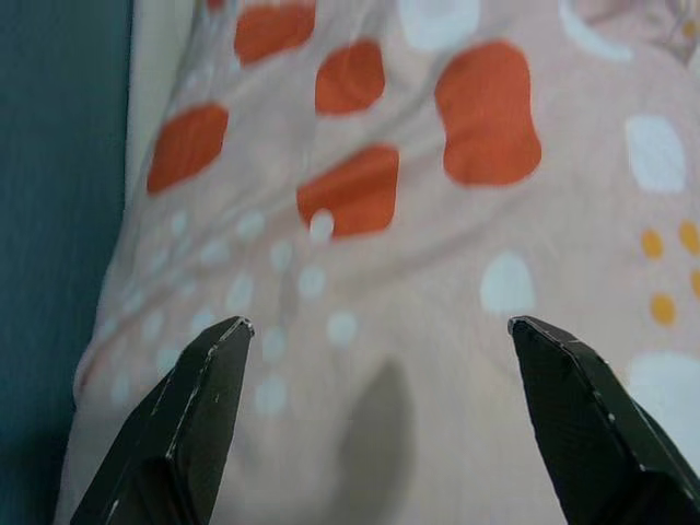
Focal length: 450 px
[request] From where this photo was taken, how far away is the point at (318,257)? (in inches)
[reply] 7.5 inches
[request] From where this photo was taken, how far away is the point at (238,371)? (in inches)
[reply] 4.1 inches
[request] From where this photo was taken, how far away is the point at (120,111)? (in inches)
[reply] 18.7 inches
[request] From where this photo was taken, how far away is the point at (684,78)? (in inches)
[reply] 9.4 inches
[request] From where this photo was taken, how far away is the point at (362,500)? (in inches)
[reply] 6.0 inches
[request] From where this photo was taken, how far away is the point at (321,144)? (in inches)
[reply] 8.4 inches
